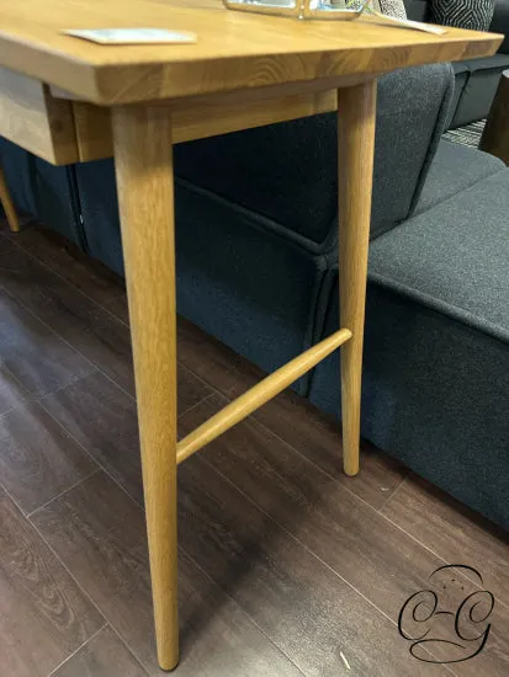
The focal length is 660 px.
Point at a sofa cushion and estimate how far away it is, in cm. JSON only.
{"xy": [311, 160], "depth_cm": 130.7}
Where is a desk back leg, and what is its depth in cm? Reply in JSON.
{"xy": [353, 246], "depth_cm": 125.0}
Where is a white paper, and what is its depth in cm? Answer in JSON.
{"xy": [133, 36], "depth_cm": 75.2}
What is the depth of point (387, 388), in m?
1.48
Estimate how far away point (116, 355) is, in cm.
188.9
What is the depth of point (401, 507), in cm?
153.4
